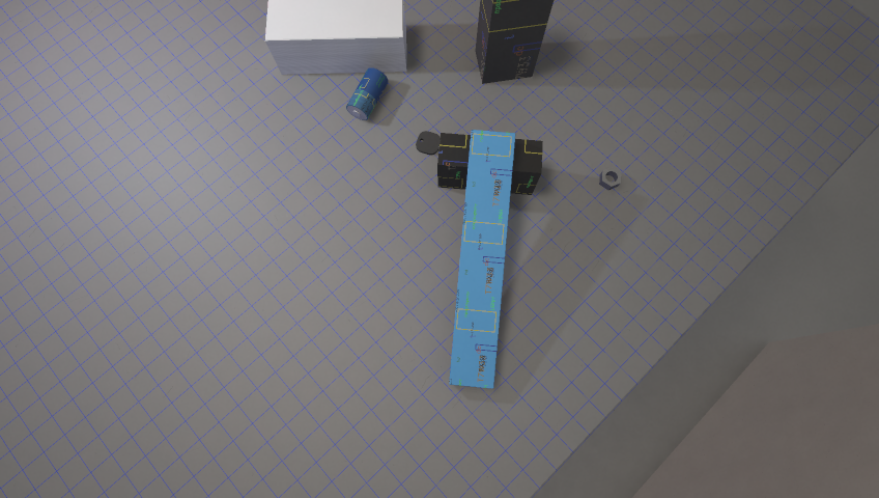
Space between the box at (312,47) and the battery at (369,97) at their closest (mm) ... 8 millimeters
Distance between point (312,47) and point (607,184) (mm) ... 336 millimeters
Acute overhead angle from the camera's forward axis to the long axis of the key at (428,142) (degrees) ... 71 degrees
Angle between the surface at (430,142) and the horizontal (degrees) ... 0 degrees
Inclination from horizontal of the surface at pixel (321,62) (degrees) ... 90 degrees
